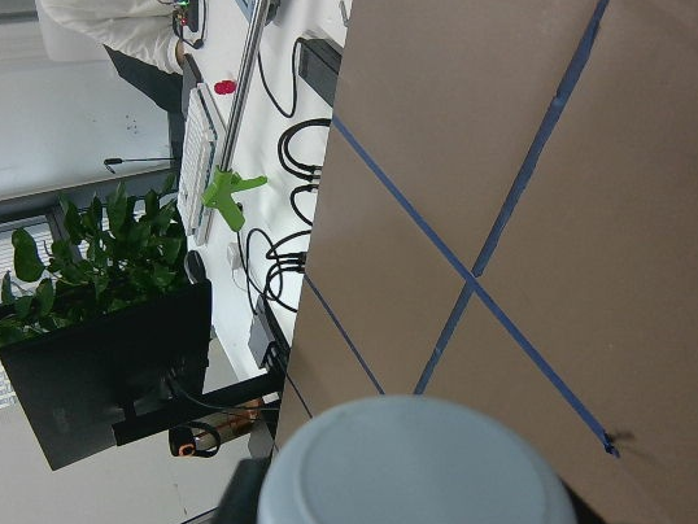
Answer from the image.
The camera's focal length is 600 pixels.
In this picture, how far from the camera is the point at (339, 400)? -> 80.0 centimeters.
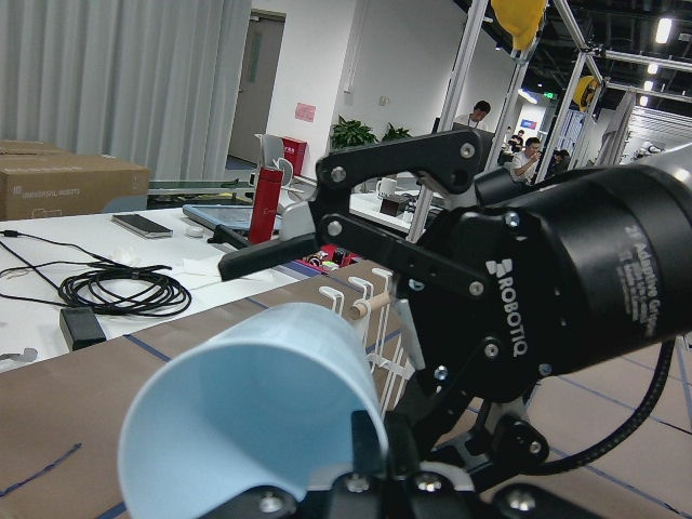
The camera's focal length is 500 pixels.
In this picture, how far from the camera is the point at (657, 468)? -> 66.4 centimeters.
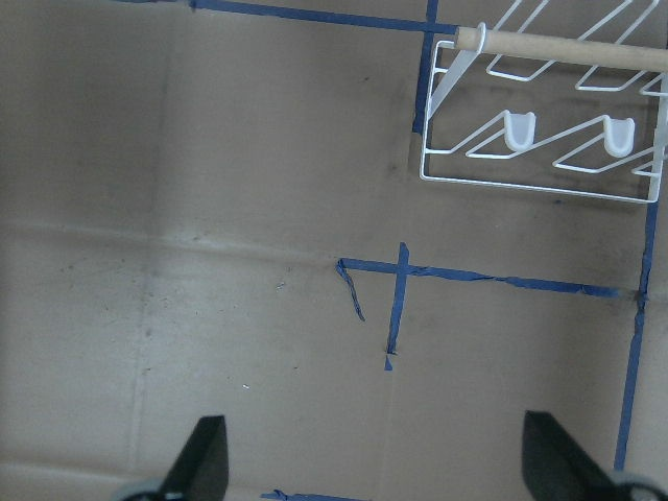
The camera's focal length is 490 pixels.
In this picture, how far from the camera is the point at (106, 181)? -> 48.3 centimeters.
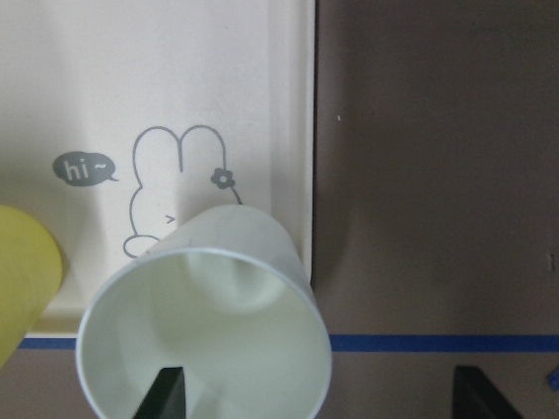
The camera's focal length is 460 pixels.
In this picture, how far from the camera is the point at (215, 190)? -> 21.0 centimeters.
